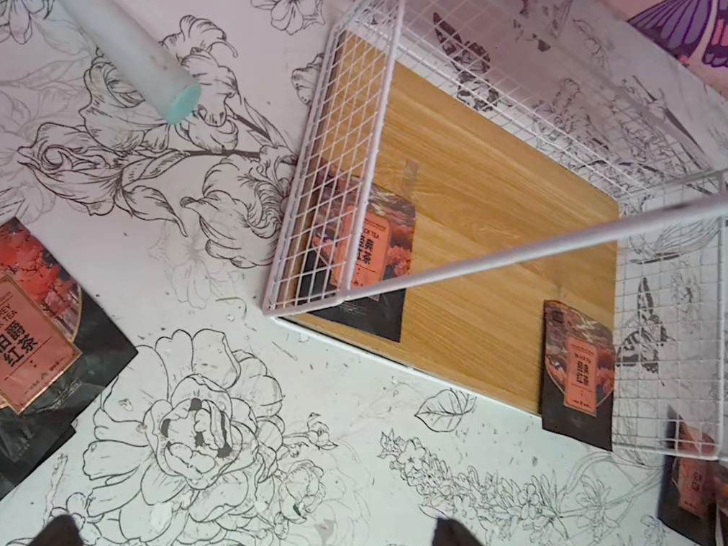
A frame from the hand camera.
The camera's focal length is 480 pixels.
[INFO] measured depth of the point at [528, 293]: 39.4 cm
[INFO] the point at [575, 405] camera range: 39.5 cm
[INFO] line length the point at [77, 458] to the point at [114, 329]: 6.0 cm
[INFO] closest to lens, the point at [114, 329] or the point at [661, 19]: the point at [114, 329]
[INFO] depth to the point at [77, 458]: 21.1 cm
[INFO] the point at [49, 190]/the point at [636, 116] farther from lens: the point at [636, 116]
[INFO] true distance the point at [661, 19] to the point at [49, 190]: 61.2 cm
